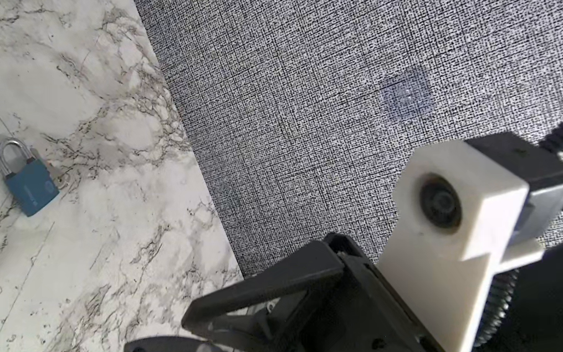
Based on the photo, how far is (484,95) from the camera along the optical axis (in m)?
0.61

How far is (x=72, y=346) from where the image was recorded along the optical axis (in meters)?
0.29

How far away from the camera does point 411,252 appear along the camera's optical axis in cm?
18.1

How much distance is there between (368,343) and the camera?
178 millimetres

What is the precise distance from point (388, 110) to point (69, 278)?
0.51m

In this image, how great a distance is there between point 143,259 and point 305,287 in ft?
0.96

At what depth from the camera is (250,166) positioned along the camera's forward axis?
0.69 meters

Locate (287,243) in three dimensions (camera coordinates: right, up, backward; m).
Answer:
(0.005, -0.117, -0.722)

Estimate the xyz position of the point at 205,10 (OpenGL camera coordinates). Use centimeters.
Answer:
(-13.2, 26.5, -61.5)

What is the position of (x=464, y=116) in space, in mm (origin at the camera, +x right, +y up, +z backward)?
(258, 84, -620)

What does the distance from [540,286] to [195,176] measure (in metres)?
0.47

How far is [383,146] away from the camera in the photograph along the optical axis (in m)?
0.65

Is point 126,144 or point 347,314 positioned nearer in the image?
point 347,314

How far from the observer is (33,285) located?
10.61 inches

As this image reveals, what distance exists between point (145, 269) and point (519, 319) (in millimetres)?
337

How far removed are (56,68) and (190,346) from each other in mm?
324

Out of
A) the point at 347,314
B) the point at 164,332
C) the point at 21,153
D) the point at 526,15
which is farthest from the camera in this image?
the point at 526,15

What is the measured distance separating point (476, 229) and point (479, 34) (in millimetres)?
529

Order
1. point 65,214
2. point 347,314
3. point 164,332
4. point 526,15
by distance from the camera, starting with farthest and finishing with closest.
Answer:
point 526,15 > point 164,332 > point 65,214 > point 347,314

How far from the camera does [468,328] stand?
0.557 feet

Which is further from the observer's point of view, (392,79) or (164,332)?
(392,79)

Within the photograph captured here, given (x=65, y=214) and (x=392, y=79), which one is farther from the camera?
(x=392, y=79)

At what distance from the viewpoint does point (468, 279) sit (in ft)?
0.53
